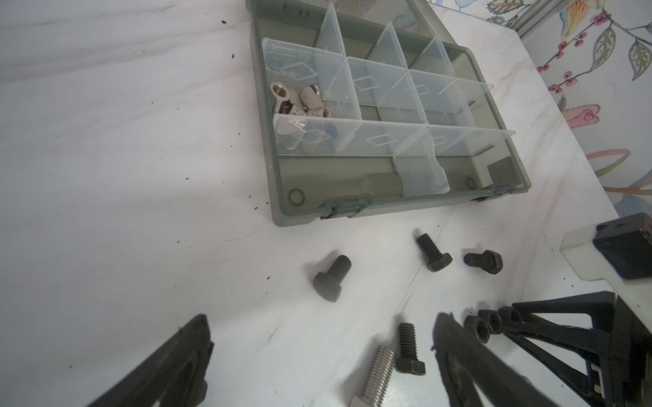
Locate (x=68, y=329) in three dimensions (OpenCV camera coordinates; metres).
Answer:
(-0.147, 0.072, 0.132)

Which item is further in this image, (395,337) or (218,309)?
(395,337)

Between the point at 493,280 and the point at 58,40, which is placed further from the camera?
the point at 493,280

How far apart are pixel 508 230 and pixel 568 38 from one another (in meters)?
0.541

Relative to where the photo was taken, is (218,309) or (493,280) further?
(493,280)

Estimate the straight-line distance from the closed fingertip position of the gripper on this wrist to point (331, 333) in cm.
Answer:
10.3

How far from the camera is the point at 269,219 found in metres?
0.194

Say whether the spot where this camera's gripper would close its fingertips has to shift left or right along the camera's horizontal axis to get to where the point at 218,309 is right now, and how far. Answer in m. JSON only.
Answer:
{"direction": "left", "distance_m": 0.073}

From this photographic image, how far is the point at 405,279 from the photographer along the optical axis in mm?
223

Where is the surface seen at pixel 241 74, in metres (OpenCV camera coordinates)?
(-0.081, -0.115, 0.229)

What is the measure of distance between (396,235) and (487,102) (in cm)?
21.8

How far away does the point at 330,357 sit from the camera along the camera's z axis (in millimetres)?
177

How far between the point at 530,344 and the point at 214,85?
1.255ft

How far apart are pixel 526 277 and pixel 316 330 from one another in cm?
28.3

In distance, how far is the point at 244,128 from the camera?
0.212m

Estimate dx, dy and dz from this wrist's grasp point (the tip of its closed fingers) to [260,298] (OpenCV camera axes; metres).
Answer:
(-0.046, 0.021, 0.079)

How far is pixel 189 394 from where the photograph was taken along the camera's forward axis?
8.1 centimetres

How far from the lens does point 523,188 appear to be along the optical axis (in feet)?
0.844

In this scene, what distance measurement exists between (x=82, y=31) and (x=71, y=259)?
17.4cm

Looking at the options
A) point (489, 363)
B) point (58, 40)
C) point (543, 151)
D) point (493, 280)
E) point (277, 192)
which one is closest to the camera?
point (489, 363)

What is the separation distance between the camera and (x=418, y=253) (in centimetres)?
23.8

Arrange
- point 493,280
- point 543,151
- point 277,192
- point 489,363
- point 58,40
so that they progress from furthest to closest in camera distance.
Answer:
point 543,151
point 493,280
point 58,40
point 277,192
point 489,363

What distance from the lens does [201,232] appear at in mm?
172

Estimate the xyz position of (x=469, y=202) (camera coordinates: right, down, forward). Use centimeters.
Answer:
(18.7, 0.7, 29.2)

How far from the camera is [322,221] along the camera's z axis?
21.0 cm

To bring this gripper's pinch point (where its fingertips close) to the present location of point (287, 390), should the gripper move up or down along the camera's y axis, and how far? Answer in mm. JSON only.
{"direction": "down", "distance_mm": 76}

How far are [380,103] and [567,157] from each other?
42.9cm
